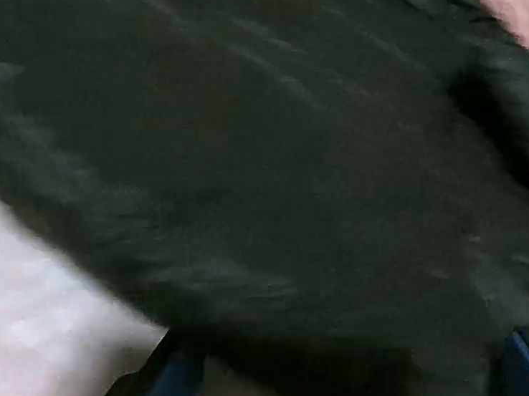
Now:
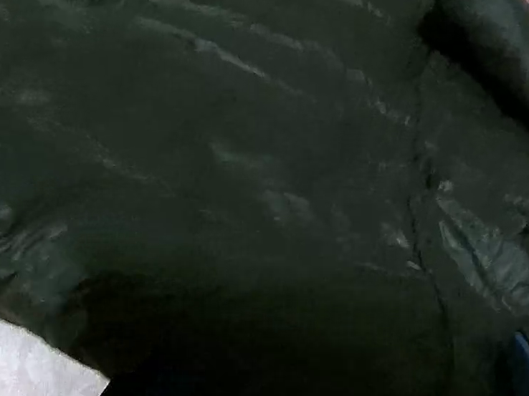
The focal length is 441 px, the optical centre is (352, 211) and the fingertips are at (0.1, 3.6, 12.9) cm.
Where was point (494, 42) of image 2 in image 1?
[520, 117]
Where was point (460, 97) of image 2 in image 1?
[484, 161]
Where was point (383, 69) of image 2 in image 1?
[424, 126]
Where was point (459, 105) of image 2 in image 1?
[483, 168]
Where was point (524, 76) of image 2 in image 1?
out of view
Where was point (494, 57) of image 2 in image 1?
[517, 130]
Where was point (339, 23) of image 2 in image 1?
[390, 77]
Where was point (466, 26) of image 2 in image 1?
[499, 99]
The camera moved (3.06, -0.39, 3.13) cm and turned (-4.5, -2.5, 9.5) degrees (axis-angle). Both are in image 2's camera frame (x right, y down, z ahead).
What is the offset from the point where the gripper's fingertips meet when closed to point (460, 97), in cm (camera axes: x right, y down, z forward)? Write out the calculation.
In image 1: (484, 161)
Lens distortion: small
Corrected for the turn = (484, 161) rotated by (4.5, 2.5, -9.5) degrees = (494, 101)
Parallax in x = 494 - 460 = 34 px
Pixels from centre = 494 - 352 = 142 px
Depth = (focal length * move right - pixels from centre * move ahead) / parallax = (441 * 3.06 - 142 * 3.13) / 34 = (1349.46 - 444.46) / 34 = 905 / 34 = 26.6 cm
Right of the camera ≈ 6.8 cm
Down from the camera ≈ -7.2 cm
Offset = (right, down, depth) - fingertips = (6.8, -7.2, 26.6) - (0.1, 3.6, 12.9) = (6.7, -10.8, 13.7) cm
Between the fingers? no
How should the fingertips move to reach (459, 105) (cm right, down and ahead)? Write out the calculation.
In image 1: (483, 168)
Lens distortion: small
Corrected for the turn = (483, 168) rotated by (4.5, 2.5, -9.5) degrees = (494, 109)
Parallax in x = 494 - 459 = 35 px
Pixels from centre = 494 - 352 = 142 px
Depth = (focal length * move right - pixels from centre * move ahead) / parallax = (441 * 3.06 - 142 * 3.13) / 35 = (1349.46 - 444.46) / 35 = 905 / 35 = 25.9 cm
Right of the camera ≈ 6.6 cm
Down from the camera ≈ -6.5 cm
Offset = (right, down, depth) - fingertips = (6.6, -6.5, 25.9) - (0.1, 3.6, 12.9) = (6.5, -10.1, 13.0) cm
Between the fingers? no
